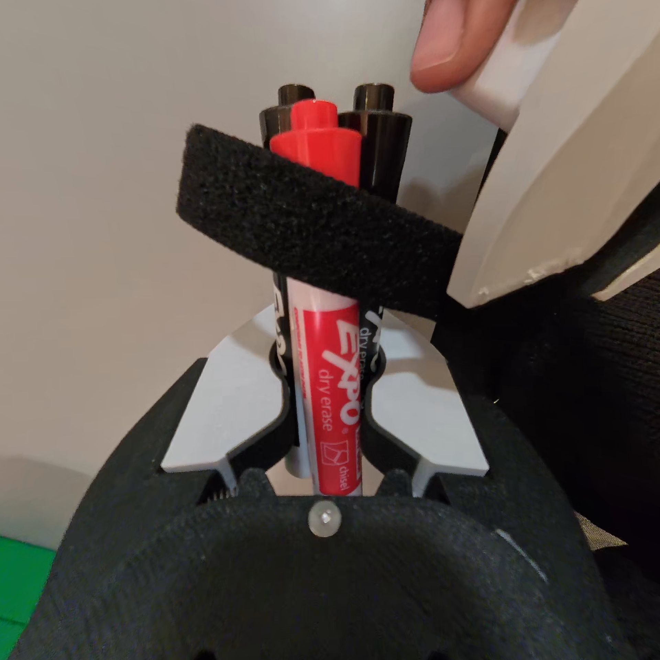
**how far away is pixel (474, 598) from the camera in this shot**
4.1cm

**Find the distance between pixel (659, 623) and the camera.**
14.6cm

**Is pixel (257, 267) nearer the camera than pixel (146, 543) is? Yes or no?**
no

